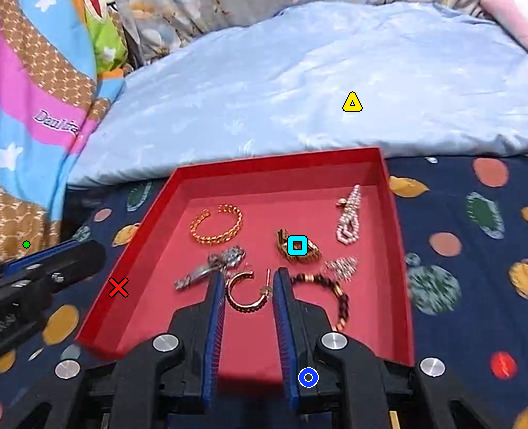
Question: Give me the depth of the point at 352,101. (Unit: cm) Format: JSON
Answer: {"value_cm": 45.0}

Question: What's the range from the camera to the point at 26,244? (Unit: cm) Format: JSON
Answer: {"value_cm": 40.9}

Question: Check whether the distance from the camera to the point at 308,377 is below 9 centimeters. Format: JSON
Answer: {"value": true}

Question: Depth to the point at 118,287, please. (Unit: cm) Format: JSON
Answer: {"value_cm": 27.1}

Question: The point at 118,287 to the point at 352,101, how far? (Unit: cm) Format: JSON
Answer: {"value_cm": 39.8}

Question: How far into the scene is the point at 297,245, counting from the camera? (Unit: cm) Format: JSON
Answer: {"value_cm": 30.0}

